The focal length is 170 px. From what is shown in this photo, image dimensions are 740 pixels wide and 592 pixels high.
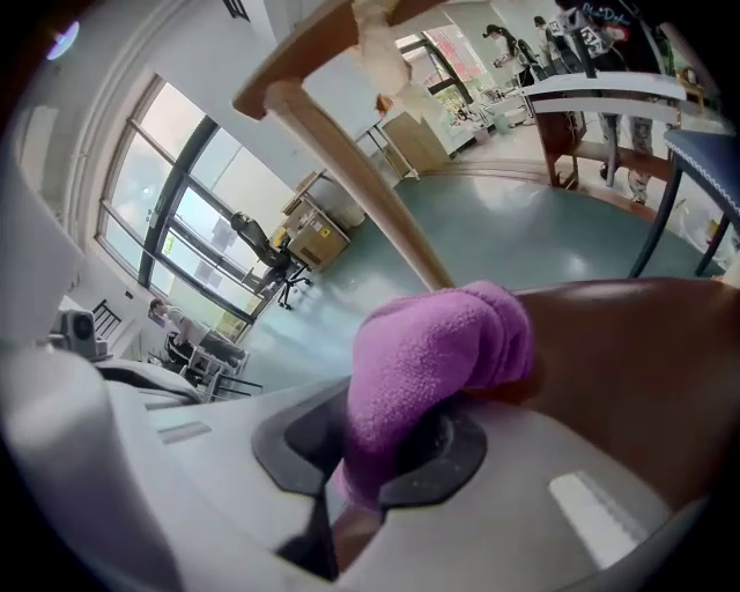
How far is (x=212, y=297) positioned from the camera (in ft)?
8.59

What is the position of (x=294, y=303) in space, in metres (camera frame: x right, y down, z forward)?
(-0.936, 0.101, 1.958)

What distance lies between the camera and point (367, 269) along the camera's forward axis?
1257 millimetres

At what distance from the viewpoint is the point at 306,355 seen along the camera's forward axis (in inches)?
45.29

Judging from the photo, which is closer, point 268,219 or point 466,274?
point 466,274

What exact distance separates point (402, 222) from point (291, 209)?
2.23 meters

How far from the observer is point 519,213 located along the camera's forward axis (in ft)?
2.03

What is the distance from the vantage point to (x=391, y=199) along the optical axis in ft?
0.39

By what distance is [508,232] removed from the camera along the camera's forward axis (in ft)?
2.02

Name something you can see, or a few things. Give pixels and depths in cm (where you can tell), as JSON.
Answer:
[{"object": "cloth", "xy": [435, 346], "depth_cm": 5.8}, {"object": "seat", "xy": [624, 359]}]

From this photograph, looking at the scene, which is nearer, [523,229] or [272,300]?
[523,229]

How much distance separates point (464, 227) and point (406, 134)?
2006mm

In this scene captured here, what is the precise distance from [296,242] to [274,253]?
0.36 metres

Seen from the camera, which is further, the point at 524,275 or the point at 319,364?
the point at 319,364

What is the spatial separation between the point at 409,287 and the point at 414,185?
1.37m

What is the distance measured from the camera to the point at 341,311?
1173 millimetres

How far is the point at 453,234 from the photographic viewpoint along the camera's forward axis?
848 mm

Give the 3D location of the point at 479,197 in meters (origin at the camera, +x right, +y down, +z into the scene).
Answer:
(0.633, -0.587, 0.874)
